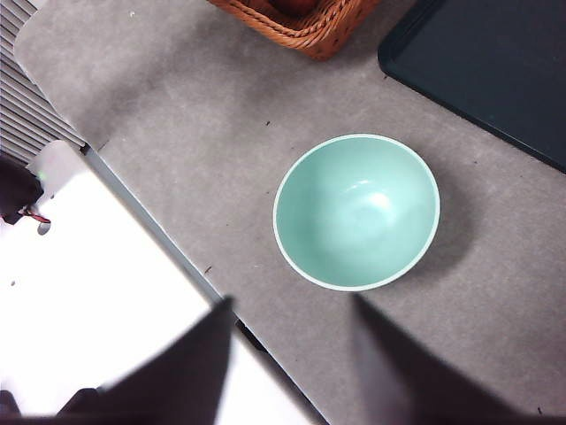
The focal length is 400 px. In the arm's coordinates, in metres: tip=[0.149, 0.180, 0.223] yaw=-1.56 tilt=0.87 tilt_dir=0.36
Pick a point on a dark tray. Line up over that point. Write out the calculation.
Dark tray: at (486, 57)
Where the gripper would land: (391, 358)
Gap right in the image ≈ 0.106 m
Gap up in the image ≈ 0.243 m
Image right, in the arm's axes = (cos(yaw), sin(yaw)) = (cos(-1.56), sin(-1.56)) = (0.011, -1.000)
Image up, in the arm's axes = (-sin(yaw), cos(yaw)) = (1.000, 0.011)
Move = gap right × image right + gap up × image up = 0.106 × (0.011, -1.000) + 0.243 × (1.000, 0.011) = (0.244, -0.103) m
New position = tip + move = (0.149, 0.180) + (0.244, -0.103) = (0.393, 0.077) m
Length of the move = √(0.244² + (-0.103)²) = 0.265 m
Lined up to begin with (within 0.02 m)? 0.265 ≥ 0.02, so no
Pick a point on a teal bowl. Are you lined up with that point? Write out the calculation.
Teal bowl: at (356, 208)
Where the gripper would land: (391, 358)
Gap right in the image ≈ -0.017 m
Gap up in the image ≈ 0.122 m
Image right, in the arm's axes = (cos(yaw), sin(yaw)) = (cos(-1.56), sin(-1.56)) = (0.011, -1.000)
Image up, in the arm's axes = (-sin(yaw), cos(yaw)) = (1.000, 0.011)
Move = gap right × image right + gap up × image up = -0.017 × (0.011, -1.000) + 0.122 × (1.000, 0.011) = (0.122, 0.018) m
New position = tip + move = (0.149, 0.180) + (0.122, 0.018) = (0.271, 0.198) m
Length of the move = √(0.122² + 0.018²) = 0.123 m
Lined up (within 0.02 m)? 0.123 ≥ 0.02, so no
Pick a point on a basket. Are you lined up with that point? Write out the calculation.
Basket: at (317, 34)
Where the gripper would land: (391, 358)
Gap right in the image ≈ -0.027 m
Gap up in the image ≈ 0.258 m
Image right, in the arm's axes = (cos(yaw), sin(yaw)) = (cos(-1.56), sin(-1.56)) = (0.011, -1.000)
Image up, in the arm's axes = (-sin(yaw), cos(yaw)) = (1.000, 0.011)
Move = gap right × image right + gap up × image up = -0.027 × (0.011, -1.000) + 0.258 × (1.000, 0.011) = (0.258, 0.030) m
New position = tip + move = (0.149, 0.180) + (0.258, 0.030) = (0.407, 0.210) m
Length of the move = √(0.258² + 0.030²) = 0.260 m
Lined up (within 0.02 m)? 0.260 ≥ 0.02, so no
